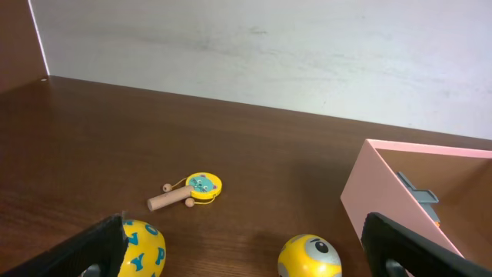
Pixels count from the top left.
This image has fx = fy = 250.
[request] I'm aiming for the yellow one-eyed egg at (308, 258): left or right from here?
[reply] In this image, the yellow one-eyed egg at (308, 258) sits on the gripper's right.
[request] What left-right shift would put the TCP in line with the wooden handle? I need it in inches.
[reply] Relative to the jaws, the side-to-side position of the wooden handle is 3.8 inches to the left.
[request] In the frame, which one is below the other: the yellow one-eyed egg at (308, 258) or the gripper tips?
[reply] In the frame, the yellow one-eyed egg at (308, 258) is below the gripper tips.
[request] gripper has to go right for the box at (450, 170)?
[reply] yes
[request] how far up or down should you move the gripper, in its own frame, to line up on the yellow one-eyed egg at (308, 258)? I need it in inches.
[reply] The TCP, moving up or down in the gripper frame to center on the yellow one-eyed egg at (308, 258), needs to go 4.5 inches down.
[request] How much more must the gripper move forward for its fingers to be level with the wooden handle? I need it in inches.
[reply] Along where the gripper points, the separation between its tips and the wooden handle is 6.8 inches.
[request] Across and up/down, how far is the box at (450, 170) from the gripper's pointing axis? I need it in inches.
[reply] The sideways and vertical offset from the gripper's axis to the box at (450, 170) is 11.0 inches to the right and 4.5 inches down.
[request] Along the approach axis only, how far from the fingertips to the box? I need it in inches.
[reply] Counting only the direction the gripper points, the box is ahead of the jaw tips by 8.5 inches.
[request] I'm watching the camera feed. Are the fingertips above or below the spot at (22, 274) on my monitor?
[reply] The fingertips appear above the spot at (22, 274) in the 2D image.
